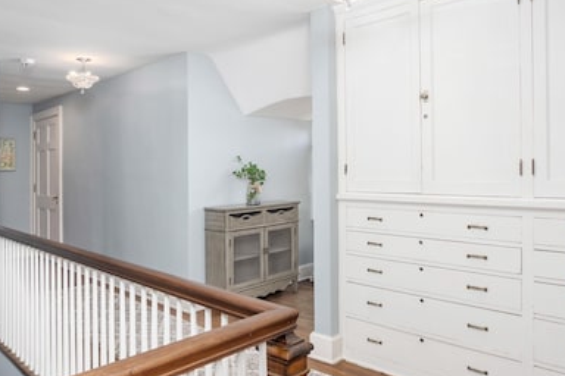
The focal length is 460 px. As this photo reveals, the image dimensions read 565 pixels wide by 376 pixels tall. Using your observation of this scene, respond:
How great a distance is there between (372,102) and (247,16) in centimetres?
114

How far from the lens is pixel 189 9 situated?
3097mm

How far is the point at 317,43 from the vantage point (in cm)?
320

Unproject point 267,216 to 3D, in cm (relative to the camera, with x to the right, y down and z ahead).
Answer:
(-18, 29, 475)

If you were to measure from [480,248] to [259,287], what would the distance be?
98.8 inches

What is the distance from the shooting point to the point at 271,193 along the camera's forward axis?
17.2 feet

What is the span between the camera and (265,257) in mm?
4727

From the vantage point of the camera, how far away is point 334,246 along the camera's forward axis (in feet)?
10.3

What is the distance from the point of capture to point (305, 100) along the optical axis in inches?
179

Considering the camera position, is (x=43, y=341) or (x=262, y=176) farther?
(x=262, y=176)

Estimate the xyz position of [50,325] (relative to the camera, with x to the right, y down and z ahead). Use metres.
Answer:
(-1.23, 0.73, 2.31)

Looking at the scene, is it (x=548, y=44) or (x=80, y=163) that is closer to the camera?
(x=548, y=44)

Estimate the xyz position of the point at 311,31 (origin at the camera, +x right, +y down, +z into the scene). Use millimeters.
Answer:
(195, -1132, 3311)

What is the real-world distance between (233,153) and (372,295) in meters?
2.28

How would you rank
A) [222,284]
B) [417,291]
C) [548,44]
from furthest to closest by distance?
1. [222,284]
2. [417,291]
3. [548,44]

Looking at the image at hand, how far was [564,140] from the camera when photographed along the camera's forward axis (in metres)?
2.38

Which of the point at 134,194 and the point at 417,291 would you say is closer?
the point at 417,291

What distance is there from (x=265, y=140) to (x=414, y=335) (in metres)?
2.84

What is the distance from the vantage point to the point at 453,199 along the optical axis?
8.84 ft

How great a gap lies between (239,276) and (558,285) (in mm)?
2714

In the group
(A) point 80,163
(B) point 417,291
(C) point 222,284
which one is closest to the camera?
(B) point 417,291

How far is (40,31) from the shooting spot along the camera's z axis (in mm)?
3320

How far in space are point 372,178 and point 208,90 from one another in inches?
83.2
